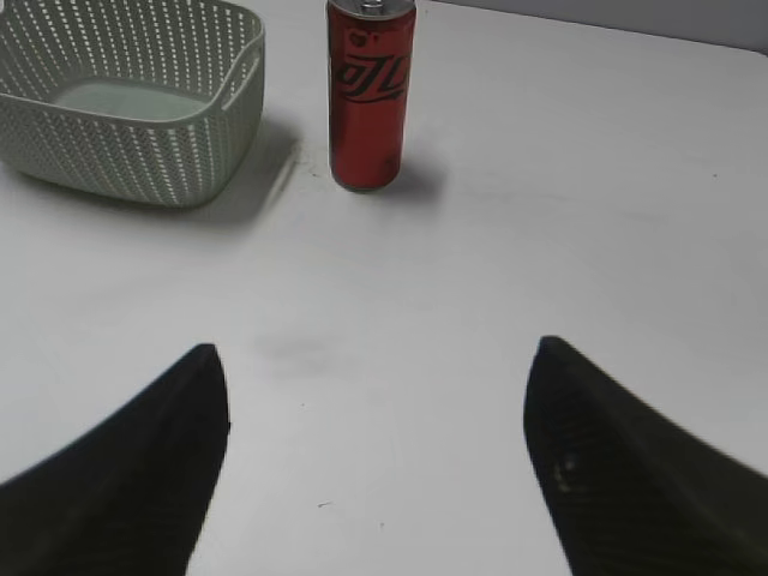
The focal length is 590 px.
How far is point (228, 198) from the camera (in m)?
0.43
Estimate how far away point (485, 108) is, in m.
0.52
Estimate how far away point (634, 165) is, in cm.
48.0
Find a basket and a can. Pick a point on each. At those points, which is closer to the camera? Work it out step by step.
Basket: at (132, 99), depth ≈ 49.5 cm
Can: at (369, 30), depth ≈ 34.5 cm
Compare the depths: 34.5 < 49.5
Closer to the camera: can
